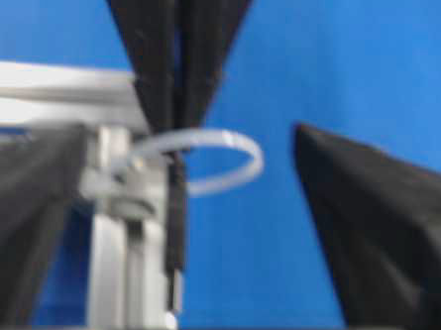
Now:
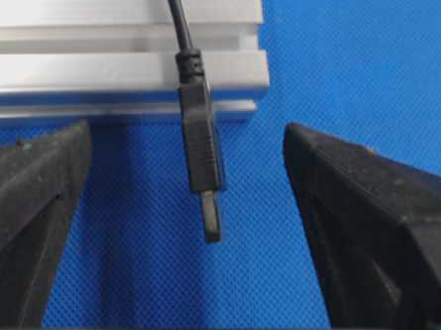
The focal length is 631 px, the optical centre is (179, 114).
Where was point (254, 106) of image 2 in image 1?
out of view
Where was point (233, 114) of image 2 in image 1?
out of view
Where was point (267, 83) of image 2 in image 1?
out of view
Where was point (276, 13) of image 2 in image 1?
out of view
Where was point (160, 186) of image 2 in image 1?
out of view
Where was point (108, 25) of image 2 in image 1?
out of view
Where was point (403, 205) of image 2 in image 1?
on the gripper
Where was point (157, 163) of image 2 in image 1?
out of view
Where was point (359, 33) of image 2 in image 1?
out of view
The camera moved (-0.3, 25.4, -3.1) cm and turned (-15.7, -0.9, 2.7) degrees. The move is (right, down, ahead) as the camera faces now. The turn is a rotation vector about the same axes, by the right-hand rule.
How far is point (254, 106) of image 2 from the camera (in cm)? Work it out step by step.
Match in image 1: out of view, so can't triangulate
Depth by eye ≈ 18.9 cm
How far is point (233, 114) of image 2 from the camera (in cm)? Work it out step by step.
Match in image 1: out of view, so can't triangulate
Depth by eye ≈ 19.1 cm
